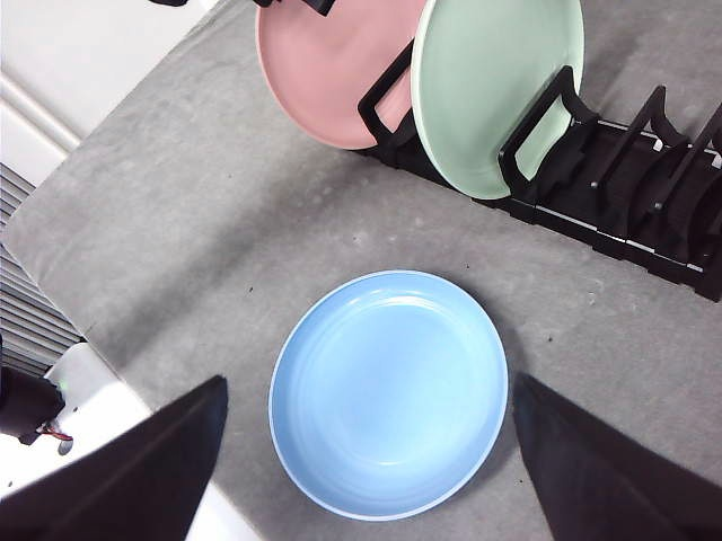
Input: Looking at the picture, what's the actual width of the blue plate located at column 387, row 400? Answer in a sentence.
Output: The physical width of the blue plate located at column 387, row 400 comes out to 19.2 cm.
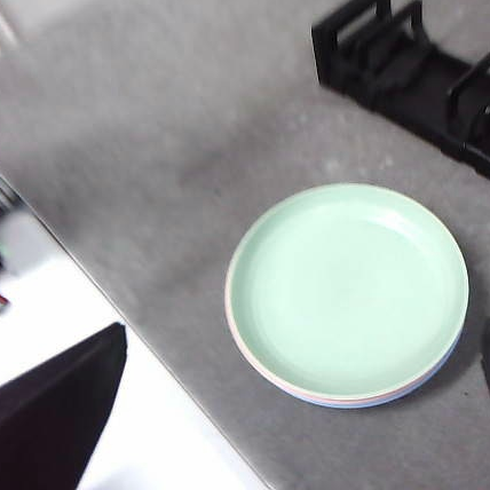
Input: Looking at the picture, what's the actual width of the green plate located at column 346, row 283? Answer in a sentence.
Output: The physical width of the green plate located at column 346, row 283 comes out to 20.1 cm.
